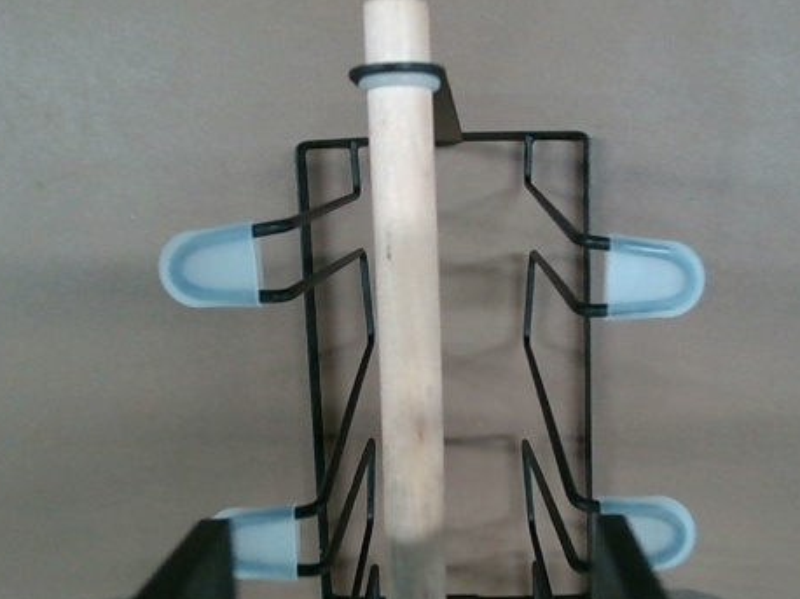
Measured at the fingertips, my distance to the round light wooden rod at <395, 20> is 0.117 m.
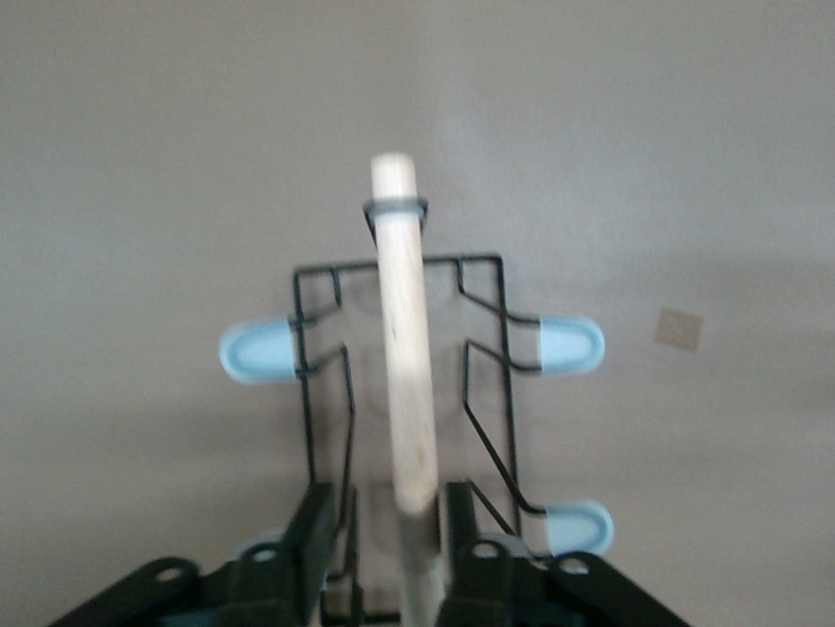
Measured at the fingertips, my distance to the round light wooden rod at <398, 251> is 0.083 m.
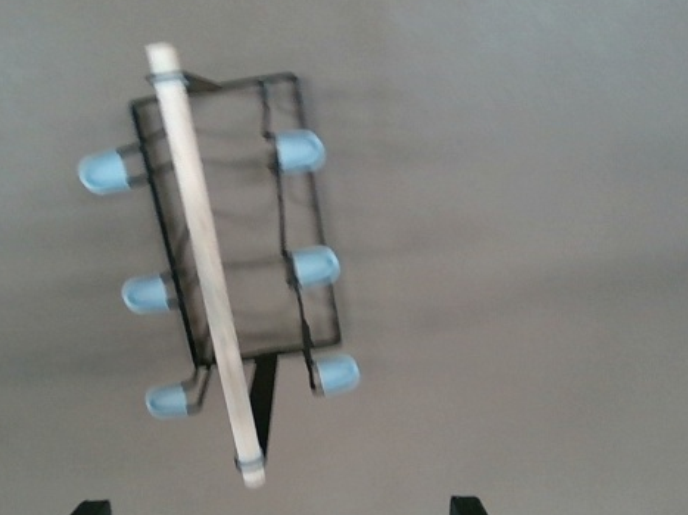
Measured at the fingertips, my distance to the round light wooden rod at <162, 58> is 0.216 m.
